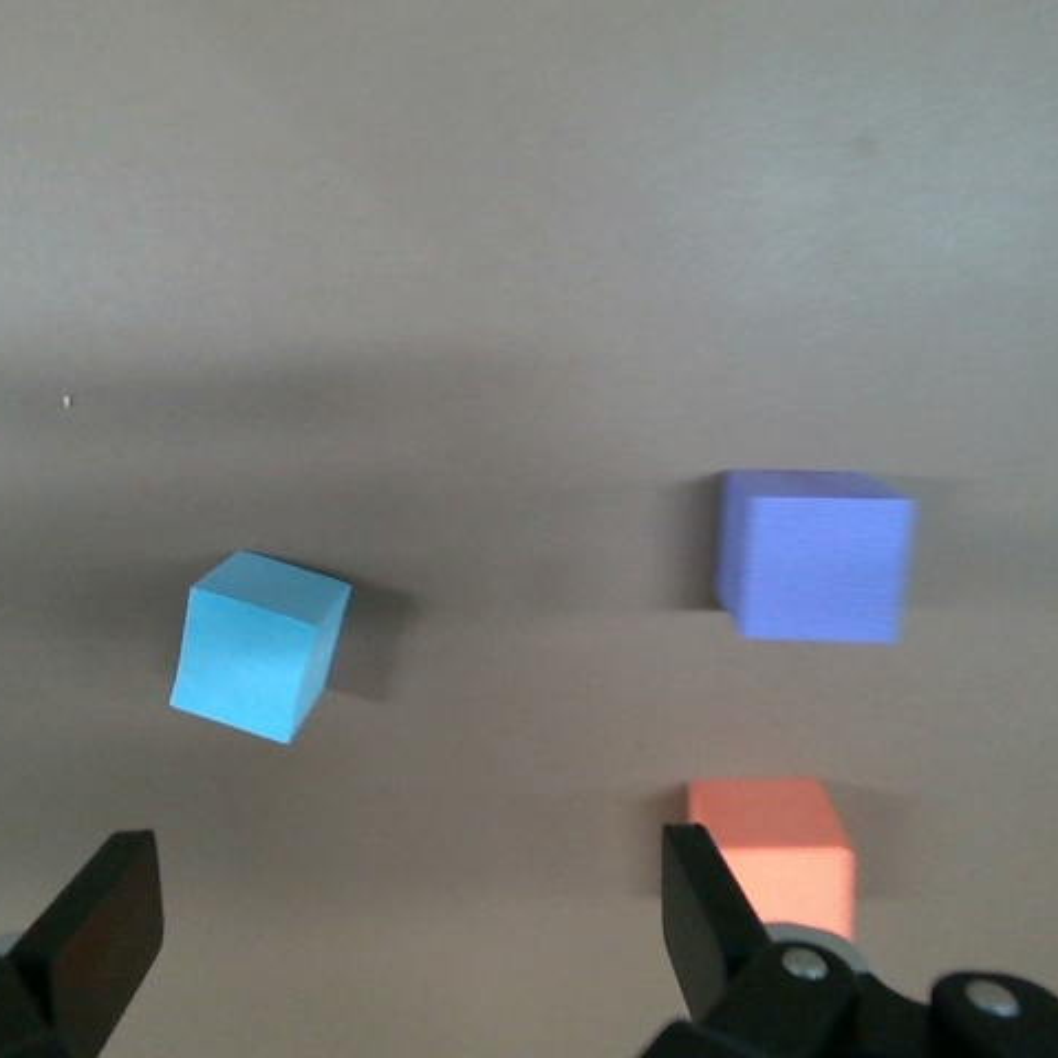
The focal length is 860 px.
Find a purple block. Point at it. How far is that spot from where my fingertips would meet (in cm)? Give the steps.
Where the fingertips would meet: at (412, 843), depth ≈ 16.4 cm
Purple block: at (812, 554), depth ≈ 33.8 cm
Ahead = object depth − fingertip depth = 33.8 − 16.4 = 17.4 cm
Right of the fingertips ≈ 14.7 cm
Down from the fingertips ≈ -5.1 cm
Distance = √(ahead² + right² + down²) = √(17.4² + 14.7² + (-5.1)²) = 23.3 cm
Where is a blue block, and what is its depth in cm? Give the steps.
Pixel: (261, 644)
Edges: (230, 725), (281, 563)
Size in pixels = √((281 − 230)² + (725 − 563)²) = 170 px
Physical size ≈ 7.9 cm
Distance from the camera = focal length × physical size / size in pixels = 860 × 7.9 / 170 = 40.0 cm
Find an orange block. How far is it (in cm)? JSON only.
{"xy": [772, 856], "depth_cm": 37.7}
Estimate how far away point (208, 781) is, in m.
0.470
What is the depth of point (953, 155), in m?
0.346
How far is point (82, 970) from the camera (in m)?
0.119
